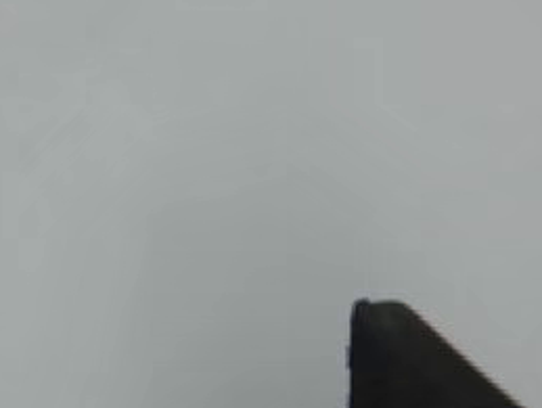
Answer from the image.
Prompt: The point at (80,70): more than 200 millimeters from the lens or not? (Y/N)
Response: Y

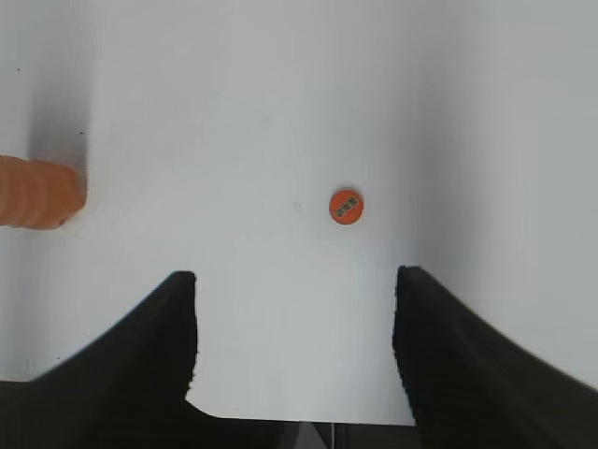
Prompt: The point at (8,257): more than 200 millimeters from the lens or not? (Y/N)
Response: Y

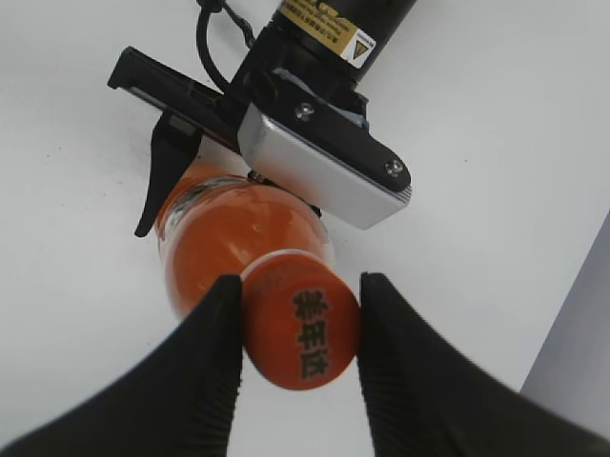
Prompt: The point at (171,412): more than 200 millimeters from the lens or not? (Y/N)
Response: N

